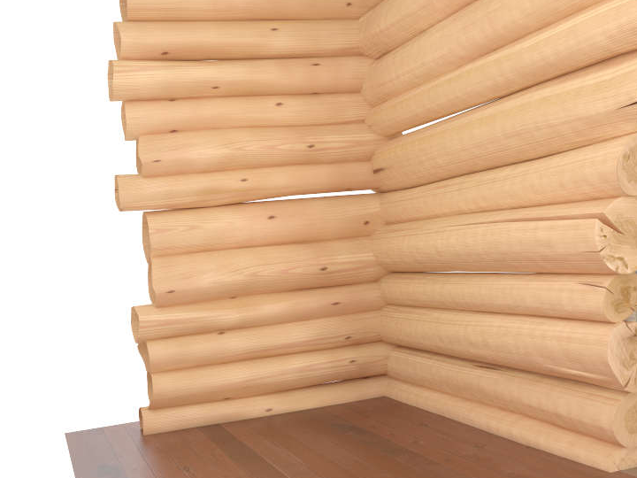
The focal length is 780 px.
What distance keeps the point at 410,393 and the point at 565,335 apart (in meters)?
2.34

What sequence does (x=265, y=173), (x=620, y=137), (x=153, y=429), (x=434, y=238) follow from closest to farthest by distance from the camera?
(x=620, y=137) < (x=434, y=238) < (x=153, y=429) < (x=265, y=173)

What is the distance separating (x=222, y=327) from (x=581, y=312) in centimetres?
330

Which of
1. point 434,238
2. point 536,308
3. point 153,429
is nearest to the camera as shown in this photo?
point 536,308

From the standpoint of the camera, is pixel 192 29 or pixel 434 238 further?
pixel 192 29

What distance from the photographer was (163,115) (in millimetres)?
6898

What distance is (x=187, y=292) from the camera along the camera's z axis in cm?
688

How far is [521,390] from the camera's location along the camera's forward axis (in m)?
5.60

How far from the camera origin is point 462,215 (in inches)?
248

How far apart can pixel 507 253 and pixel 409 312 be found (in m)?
1.81

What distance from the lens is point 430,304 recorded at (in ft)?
22.2

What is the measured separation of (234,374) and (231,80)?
2643 mm

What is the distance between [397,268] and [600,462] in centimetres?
283

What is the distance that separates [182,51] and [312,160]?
1.55 metres

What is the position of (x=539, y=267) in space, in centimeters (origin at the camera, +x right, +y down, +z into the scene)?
(147, 19, 533)

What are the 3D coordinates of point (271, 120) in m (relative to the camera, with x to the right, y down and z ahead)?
(-0.44, -1.09, 7.29)

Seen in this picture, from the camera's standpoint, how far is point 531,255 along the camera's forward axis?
208 inches

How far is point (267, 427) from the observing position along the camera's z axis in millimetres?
6659

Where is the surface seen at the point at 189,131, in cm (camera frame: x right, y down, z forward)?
(-116, -97, 705)

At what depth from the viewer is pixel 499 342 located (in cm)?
572

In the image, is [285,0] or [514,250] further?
[285,0]

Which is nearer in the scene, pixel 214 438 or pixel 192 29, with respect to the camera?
pixel 214 438

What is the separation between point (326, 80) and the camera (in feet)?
24.2
